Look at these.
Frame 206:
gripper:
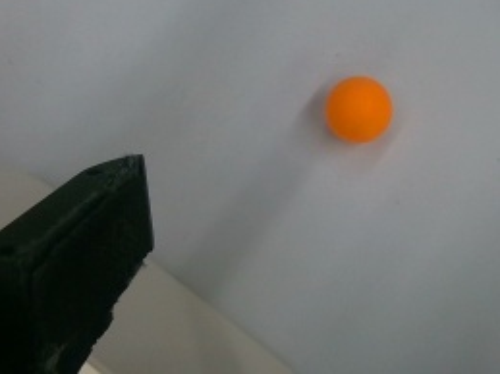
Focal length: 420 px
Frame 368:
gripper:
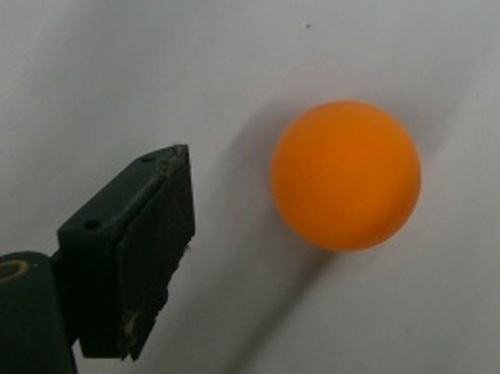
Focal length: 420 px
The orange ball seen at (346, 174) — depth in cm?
About 10.2 cm.
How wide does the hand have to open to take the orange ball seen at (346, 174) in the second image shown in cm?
About 4.0 cm.
